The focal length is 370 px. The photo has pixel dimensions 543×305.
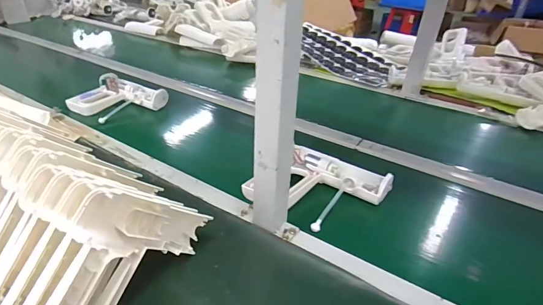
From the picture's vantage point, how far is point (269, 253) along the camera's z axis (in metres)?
0.539

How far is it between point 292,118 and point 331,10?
1.719m

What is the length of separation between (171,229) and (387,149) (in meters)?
0.505

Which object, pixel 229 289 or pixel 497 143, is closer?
pixel 229 289

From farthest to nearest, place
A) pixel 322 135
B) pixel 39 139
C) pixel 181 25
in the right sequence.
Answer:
pixel 181 25 > pixel 322 135 > pixel 39 139

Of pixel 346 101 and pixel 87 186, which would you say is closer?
pixel 87 186

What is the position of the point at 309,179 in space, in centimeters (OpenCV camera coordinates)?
(6.8, 5.0, 68.9)

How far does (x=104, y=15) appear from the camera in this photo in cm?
194.3

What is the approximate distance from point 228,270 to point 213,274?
0.022 metres

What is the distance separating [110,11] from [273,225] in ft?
6.085

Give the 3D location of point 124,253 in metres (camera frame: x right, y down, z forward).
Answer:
(-0.178, 0.122, 0.422)

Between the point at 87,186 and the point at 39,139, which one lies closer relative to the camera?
the point at 87,186

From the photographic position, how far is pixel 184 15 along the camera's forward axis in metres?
1.473

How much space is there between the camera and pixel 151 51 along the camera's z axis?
1552mm

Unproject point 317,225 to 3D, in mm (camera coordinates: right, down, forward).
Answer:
(71, 118, 599)

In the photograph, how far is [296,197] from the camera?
2.156 ft

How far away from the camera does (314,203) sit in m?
0.679

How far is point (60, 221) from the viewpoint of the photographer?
38.5cm

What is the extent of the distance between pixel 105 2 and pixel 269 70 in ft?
6.382

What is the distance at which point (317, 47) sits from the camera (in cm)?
135.4

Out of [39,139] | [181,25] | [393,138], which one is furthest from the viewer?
[181,25]

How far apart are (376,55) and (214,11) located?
2.197ft

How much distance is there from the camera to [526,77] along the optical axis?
1.105 meters
